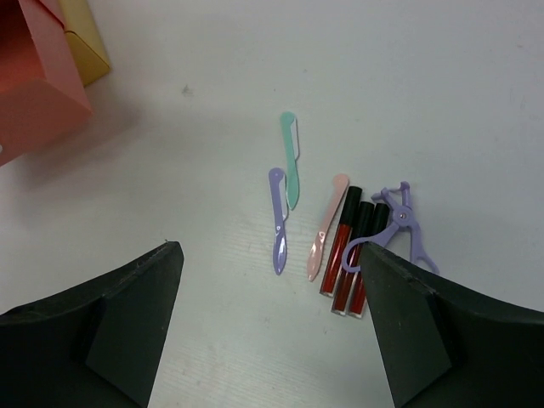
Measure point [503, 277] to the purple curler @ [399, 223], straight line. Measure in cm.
9.3 centimetres or so.
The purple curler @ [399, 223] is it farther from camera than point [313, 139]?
no
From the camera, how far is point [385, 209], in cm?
Roughly 29.5 centimetres.
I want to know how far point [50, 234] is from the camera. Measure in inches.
It's roughly 15.1 inches from the lens.
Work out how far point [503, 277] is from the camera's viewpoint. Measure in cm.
Around 27.2 centimetres.
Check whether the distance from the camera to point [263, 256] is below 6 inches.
no
